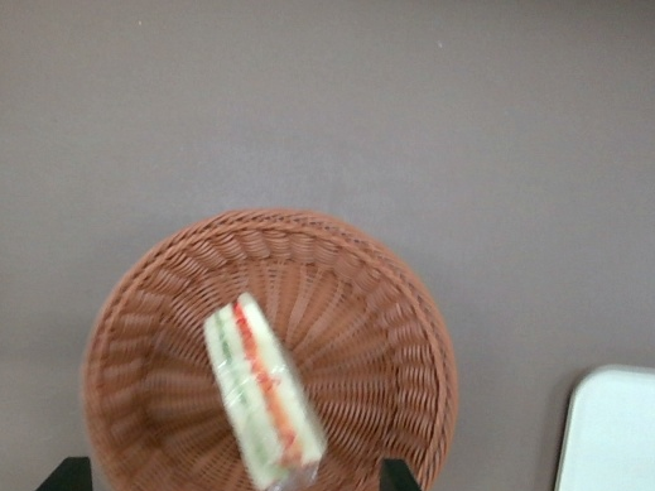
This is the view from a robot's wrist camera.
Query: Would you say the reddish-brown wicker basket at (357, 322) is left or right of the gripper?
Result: right
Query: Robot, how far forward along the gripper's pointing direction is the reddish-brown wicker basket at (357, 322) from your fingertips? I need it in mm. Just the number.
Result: 257
